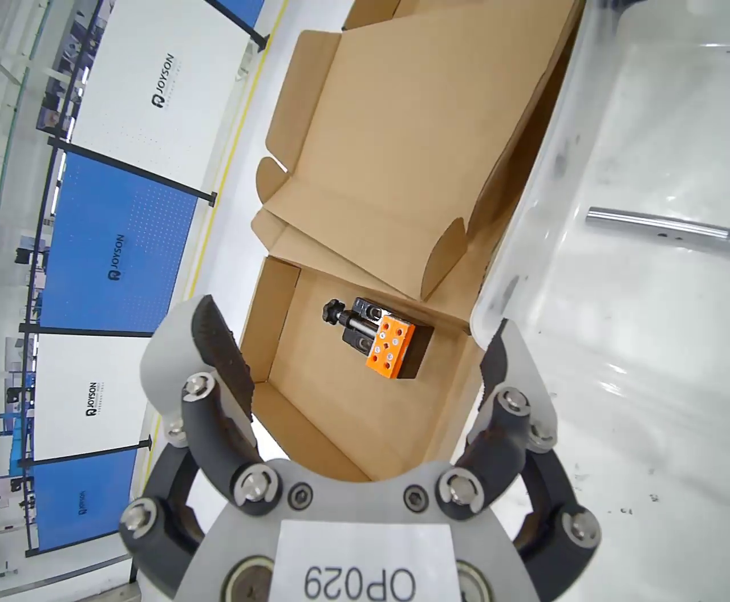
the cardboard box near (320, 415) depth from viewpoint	367 millimeters.
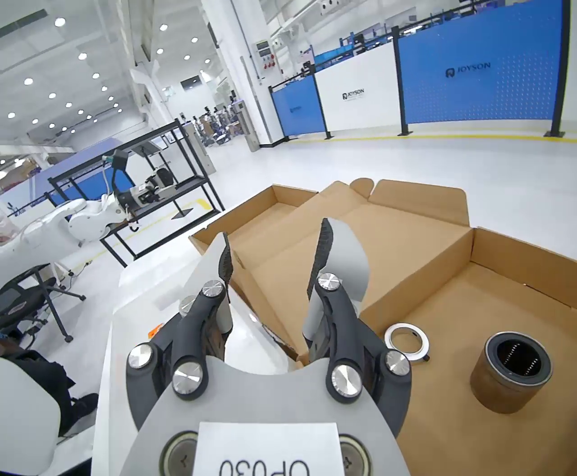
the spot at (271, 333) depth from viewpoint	247 millimeters.
